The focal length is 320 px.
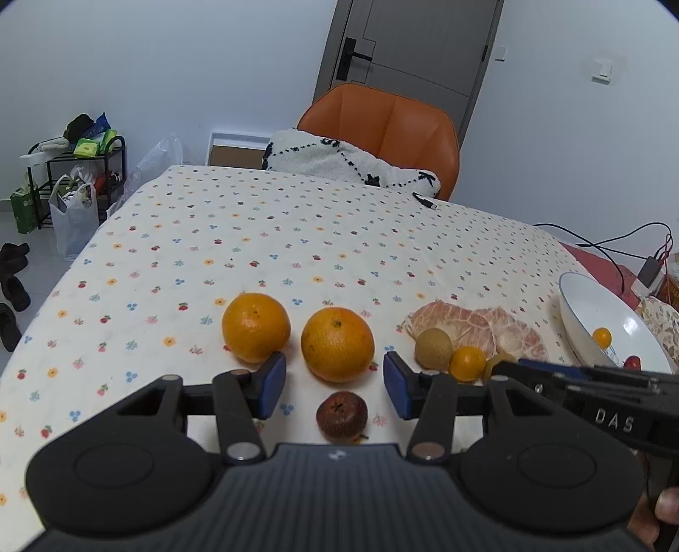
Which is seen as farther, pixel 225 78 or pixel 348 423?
pixel 225 78

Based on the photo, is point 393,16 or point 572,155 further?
point 393,16

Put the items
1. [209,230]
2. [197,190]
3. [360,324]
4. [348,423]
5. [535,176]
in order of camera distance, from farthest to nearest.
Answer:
1. [535,176]
2. [197,190]
3. [209,230]
4. [360,324]
5. [348,423]

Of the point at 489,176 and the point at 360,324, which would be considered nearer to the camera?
the point at 360,324

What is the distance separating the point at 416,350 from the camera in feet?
0.644

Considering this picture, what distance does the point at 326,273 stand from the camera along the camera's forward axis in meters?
0.257

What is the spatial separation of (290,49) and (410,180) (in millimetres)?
1045

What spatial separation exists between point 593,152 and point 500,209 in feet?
1.861

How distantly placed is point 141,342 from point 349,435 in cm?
12.9

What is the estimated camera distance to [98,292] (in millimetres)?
178

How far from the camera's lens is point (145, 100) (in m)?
1.194

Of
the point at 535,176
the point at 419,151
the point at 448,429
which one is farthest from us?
the point at 535,176

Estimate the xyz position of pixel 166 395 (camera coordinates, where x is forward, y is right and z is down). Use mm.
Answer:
(81, -51, 34)

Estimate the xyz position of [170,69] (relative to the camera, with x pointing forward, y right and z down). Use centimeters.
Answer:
(113.2, -82.2, -106.3)

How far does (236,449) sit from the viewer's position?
6.1 centimetres

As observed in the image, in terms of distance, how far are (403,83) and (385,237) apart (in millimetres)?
1453

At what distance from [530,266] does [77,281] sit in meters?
0.511

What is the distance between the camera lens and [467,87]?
1398 mm

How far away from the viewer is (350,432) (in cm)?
13.6

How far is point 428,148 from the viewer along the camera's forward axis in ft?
2.662

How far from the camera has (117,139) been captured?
3.987 feet

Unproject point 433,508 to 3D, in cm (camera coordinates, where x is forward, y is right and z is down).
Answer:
(4.3, 1.7, 3.9)

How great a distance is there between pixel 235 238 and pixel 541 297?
0.341m
